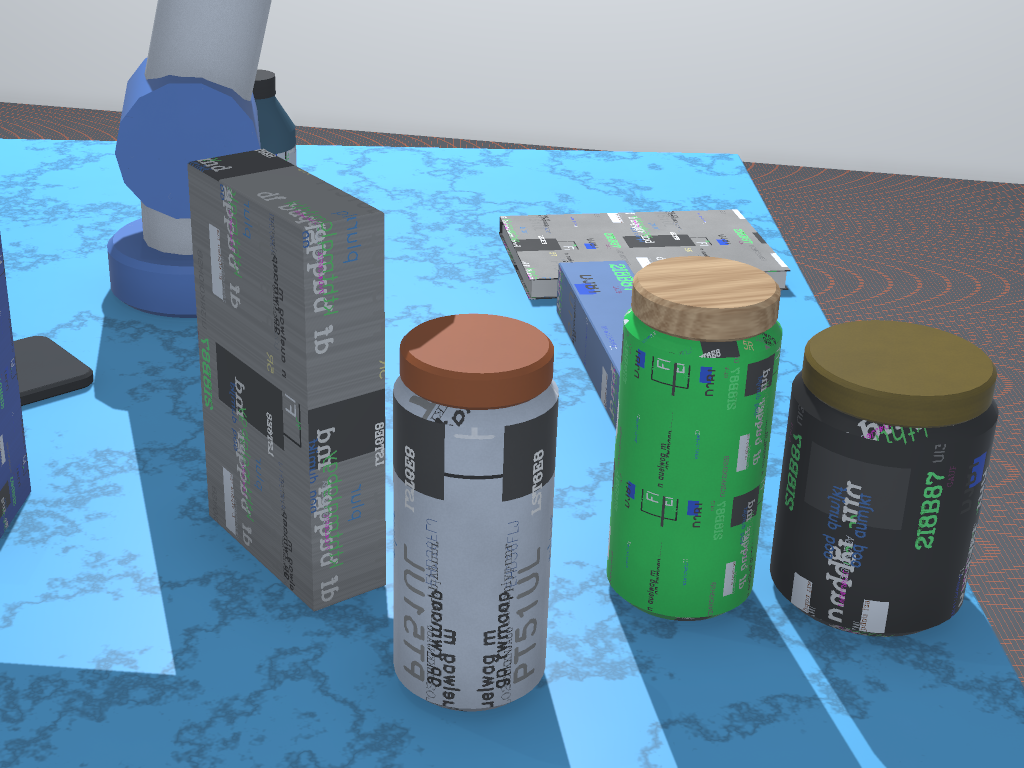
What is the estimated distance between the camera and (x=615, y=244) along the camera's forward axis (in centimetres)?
108.1

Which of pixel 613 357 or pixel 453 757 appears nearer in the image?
pixel 453 757

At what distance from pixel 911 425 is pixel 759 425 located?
0.062 meters

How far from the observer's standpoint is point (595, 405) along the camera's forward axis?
2.912 ft

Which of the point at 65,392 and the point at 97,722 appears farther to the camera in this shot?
the point at 65,392

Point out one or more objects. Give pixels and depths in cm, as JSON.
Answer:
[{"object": "book", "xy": [629, 242], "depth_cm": 108.5}]

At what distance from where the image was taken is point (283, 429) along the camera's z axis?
0.672 meters

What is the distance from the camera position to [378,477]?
2.251 feet

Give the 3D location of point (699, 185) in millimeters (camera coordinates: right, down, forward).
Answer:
(151, -160, 1249)

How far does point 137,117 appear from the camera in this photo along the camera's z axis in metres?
0.925

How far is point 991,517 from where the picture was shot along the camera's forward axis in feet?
7.589

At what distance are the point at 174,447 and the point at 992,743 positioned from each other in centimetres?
43.9

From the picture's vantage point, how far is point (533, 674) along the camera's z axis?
0.635 metres

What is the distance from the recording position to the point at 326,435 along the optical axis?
2.163 feet

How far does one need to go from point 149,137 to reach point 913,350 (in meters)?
0.486

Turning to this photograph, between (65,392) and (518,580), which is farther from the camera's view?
(65,392)

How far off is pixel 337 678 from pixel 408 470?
0.113m

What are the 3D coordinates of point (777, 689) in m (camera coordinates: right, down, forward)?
(0.112, 0.128, 0.653)
